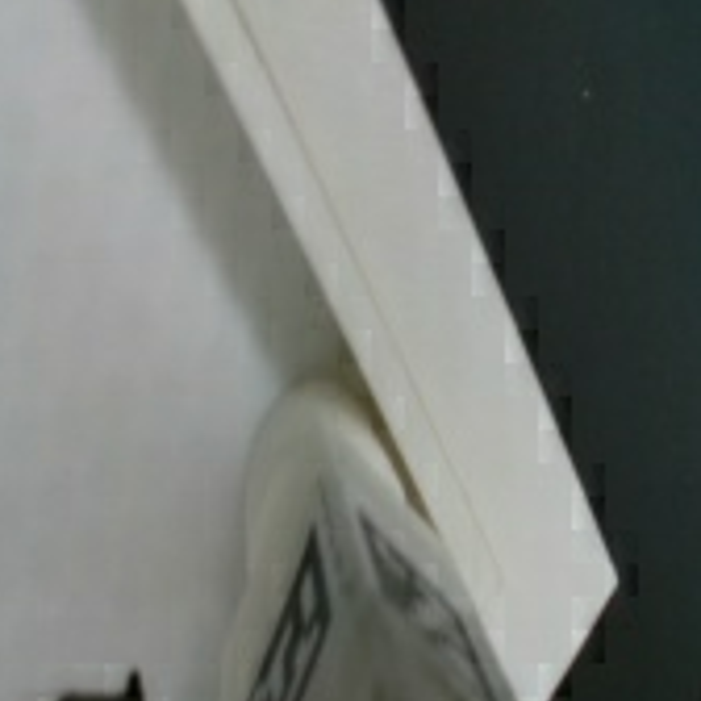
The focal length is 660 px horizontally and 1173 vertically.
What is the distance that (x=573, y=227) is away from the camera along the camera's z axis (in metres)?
0.165

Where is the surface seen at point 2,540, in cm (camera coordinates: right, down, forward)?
(-7.4, 2.3, 14.4)

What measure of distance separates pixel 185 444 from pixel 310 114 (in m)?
0.054

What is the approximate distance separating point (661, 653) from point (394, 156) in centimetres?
12.1

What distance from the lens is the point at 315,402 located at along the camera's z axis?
0.462 ft

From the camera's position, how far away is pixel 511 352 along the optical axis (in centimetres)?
13.3

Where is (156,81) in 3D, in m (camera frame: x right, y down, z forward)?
(-0.040, -0.031, 0.140)

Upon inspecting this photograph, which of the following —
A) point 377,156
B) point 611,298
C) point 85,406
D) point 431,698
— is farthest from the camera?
point 611,298

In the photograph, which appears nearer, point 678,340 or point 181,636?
point 181,636

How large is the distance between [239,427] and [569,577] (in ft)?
0.248

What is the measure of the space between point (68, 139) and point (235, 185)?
3.3 cm

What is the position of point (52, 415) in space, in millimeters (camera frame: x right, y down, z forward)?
(-63, 8, 143)

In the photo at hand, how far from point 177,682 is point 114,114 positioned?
73 mm

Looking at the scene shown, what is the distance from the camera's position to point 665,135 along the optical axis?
0.548 feet

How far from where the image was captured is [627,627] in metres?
0.180

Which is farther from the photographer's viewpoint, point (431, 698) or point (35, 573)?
point (35, 573)

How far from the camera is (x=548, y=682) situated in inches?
5.61

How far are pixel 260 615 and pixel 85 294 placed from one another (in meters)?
0.069

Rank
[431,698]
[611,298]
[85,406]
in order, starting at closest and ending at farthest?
[431,698], [85,406], [611,298]

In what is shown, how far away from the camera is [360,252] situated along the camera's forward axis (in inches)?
4.90

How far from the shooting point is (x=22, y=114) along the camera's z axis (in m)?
0.136

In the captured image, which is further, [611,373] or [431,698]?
[611,373]

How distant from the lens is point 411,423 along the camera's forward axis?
13.0 centimetres
